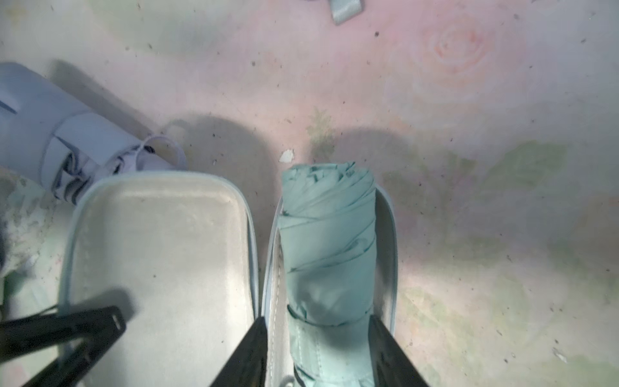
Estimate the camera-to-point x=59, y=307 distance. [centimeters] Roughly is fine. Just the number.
12
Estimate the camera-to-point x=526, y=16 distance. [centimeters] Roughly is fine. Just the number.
15
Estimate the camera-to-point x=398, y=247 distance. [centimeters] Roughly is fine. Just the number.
16
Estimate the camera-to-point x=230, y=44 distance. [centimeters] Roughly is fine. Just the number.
18
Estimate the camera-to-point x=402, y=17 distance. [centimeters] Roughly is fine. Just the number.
16
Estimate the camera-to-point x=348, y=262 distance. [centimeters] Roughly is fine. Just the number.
10
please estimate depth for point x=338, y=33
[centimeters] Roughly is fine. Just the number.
17
